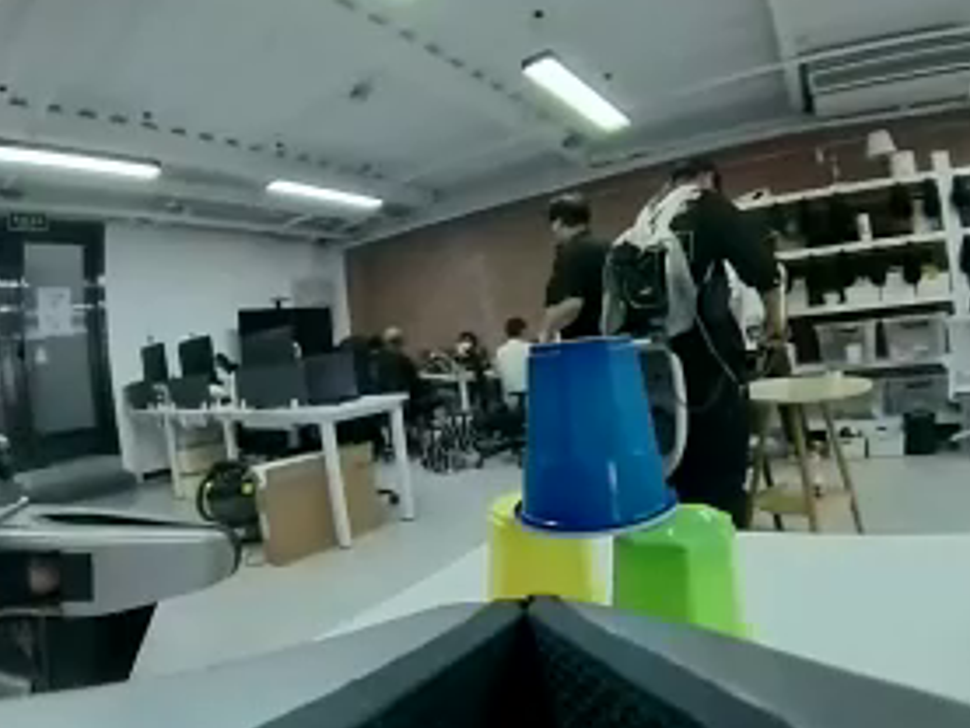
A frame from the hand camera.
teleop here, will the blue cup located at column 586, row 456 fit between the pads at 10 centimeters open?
Yep
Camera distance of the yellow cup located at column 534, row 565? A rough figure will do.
23 centimeters
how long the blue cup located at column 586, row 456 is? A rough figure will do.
8 centimeters
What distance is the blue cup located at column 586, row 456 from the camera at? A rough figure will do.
20 centimeters
